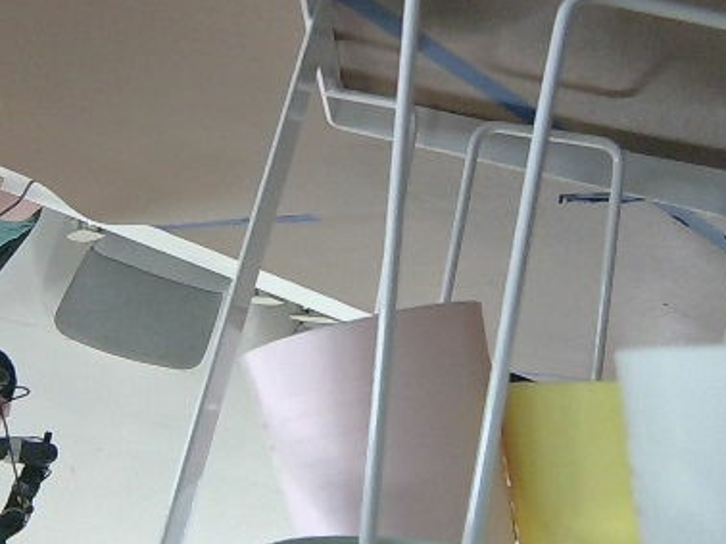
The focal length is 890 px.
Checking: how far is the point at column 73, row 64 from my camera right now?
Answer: 34.1 cm
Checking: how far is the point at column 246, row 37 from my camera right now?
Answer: 27.7 cm
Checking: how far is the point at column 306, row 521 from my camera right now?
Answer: 25.0 cm
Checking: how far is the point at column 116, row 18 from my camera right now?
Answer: 28.8 cm
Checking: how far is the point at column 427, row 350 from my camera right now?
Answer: 24.2 cm
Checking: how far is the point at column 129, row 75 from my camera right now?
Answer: 33.7 cm
